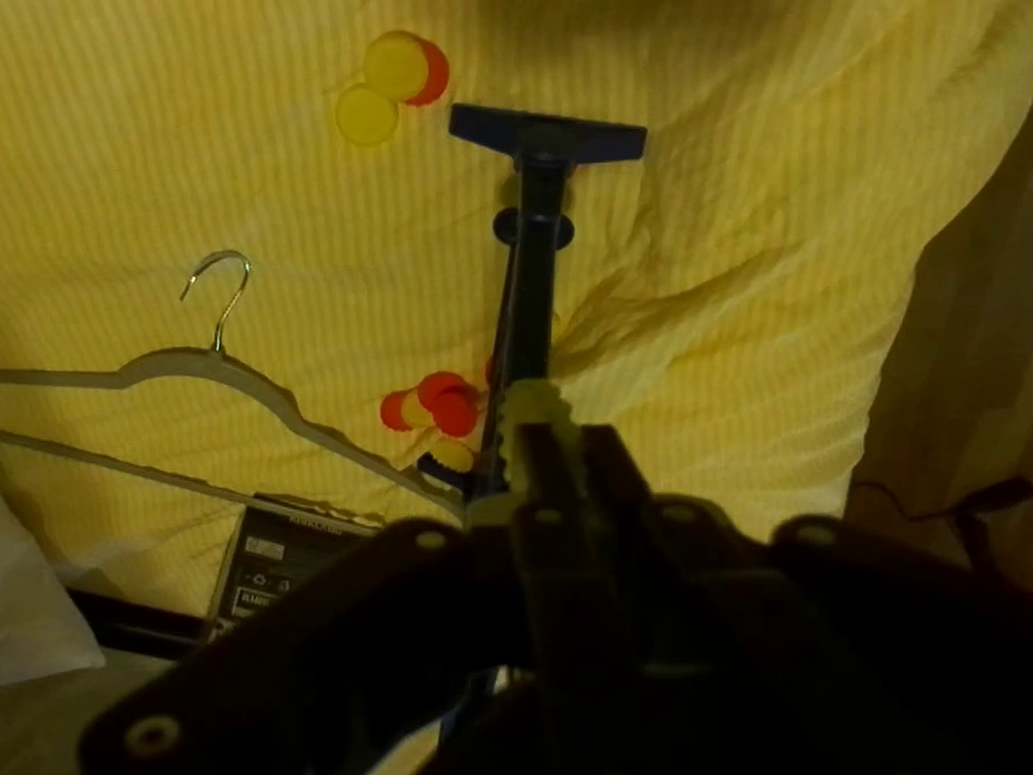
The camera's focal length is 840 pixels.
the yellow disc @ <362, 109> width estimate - 3.1 centimetres
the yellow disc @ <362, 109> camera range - 42.5 centimetres
